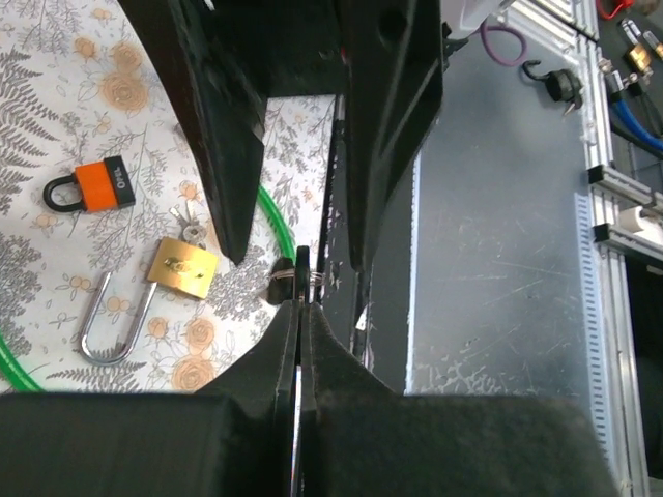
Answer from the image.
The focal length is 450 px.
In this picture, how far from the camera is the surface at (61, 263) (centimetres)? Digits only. 37.3
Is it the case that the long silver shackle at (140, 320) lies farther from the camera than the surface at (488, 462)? yes
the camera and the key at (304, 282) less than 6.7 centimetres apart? no
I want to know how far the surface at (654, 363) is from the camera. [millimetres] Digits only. 820
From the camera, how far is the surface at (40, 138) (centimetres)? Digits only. 38.8
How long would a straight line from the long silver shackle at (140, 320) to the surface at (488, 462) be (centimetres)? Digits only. 40.3
